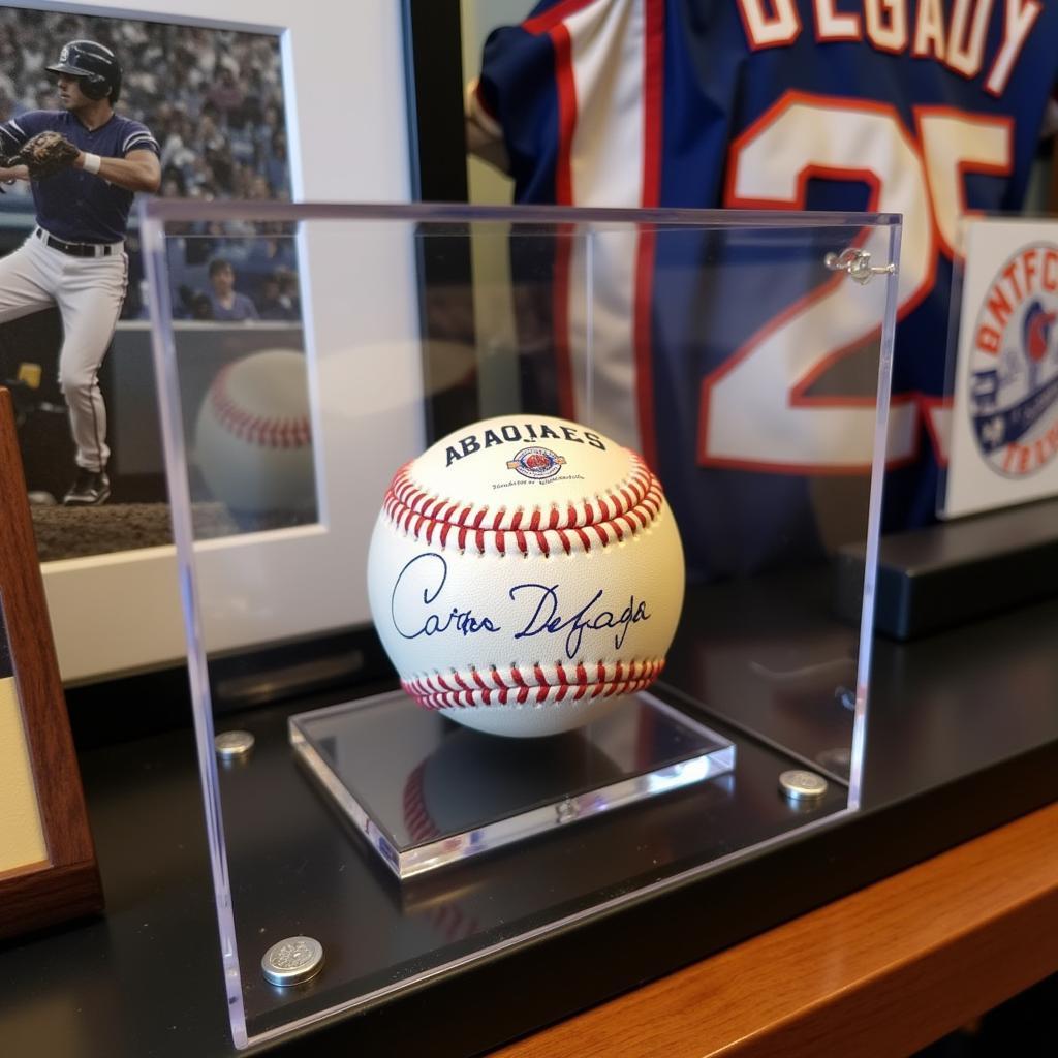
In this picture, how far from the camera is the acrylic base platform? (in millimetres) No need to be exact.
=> 346 mm.
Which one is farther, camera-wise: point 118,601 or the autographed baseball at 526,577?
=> Point 118,601.
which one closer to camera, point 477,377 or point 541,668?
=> Point 541,668.
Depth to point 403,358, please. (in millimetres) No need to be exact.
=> 389 mm.
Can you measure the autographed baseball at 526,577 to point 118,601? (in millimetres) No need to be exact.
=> 125 mm.
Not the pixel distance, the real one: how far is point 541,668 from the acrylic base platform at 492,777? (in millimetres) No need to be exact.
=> 41 mm.
